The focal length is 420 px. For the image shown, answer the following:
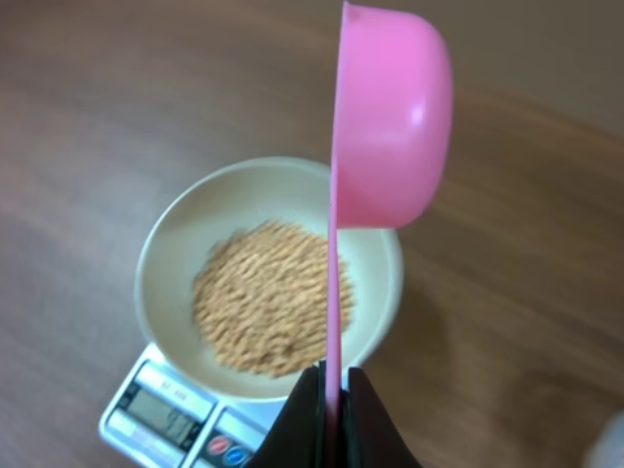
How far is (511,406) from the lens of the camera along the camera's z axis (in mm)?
324

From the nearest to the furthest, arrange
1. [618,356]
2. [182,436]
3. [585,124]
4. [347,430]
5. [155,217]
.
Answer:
[347,430]
[182,436]
[618,356]
[155,217]
[585,124]

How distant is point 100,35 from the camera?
54.6cm

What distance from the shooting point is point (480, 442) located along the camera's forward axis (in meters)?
0.31

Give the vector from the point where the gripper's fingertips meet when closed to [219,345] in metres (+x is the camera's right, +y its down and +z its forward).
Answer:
(-0.071, 0.045, 0.210)

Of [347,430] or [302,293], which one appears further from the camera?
[302,293]

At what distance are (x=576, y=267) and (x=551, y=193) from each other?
0.266 feet

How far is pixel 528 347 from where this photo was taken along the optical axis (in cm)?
34.4

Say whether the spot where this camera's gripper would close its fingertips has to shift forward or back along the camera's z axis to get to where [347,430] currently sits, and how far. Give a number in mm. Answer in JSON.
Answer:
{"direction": "back", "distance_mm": 24}

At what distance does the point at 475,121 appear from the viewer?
0.46 meters

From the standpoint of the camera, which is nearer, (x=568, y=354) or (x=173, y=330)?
(x=173, y=330)

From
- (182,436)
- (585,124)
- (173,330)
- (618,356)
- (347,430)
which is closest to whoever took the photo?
(347,430)

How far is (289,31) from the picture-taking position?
21.15 inches

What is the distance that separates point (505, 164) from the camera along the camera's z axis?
0.43 metres

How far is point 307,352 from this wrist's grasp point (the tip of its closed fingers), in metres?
0.22

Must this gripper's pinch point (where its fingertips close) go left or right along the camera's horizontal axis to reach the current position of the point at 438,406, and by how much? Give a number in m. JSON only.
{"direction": "right", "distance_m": 0.095}

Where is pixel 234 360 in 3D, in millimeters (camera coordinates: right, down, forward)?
(-54, 90, 302)

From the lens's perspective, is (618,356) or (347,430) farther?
(618,356)

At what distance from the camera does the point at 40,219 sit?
1.384ft

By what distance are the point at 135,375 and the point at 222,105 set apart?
0.975 ft

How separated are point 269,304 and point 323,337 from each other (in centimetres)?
4.6

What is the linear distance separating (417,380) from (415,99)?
27.9cm

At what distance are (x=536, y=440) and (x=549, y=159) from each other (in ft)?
0.91

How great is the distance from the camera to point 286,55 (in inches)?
20.36

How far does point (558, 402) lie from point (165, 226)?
12.99 inches

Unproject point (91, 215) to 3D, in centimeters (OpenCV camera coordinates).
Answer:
(-21.5, -1.8, 42.2)

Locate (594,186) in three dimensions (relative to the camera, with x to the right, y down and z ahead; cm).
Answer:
(29.0, -4.9, 41.4)
